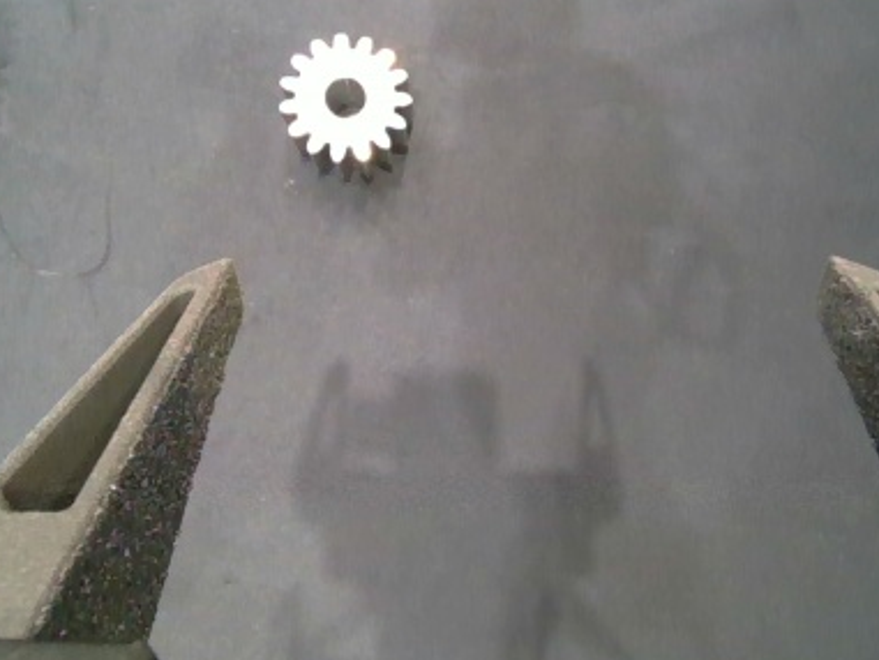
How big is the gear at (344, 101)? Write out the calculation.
Physical size: about 4.8 cm
Opposite edges: (339, 169), (350, 45)
Size in the image = sqrt((350 - 339)^2 + (169 - 45)^2) = 124 px
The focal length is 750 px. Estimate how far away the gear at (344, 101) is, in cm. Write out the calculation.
Depth = focal length * physical size / size in the image = 750 * 4.8 / 124 = 29.0 cm
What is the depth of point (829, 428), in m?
0.321
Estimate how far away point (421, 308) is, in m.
0.314
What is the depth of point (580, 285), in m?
0.318
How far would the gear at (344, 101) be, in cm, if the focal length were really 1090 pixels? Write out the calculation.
Depth = focal length * physical size / size in the image = 1090 * 4.8 / 124 = 42.2 cm
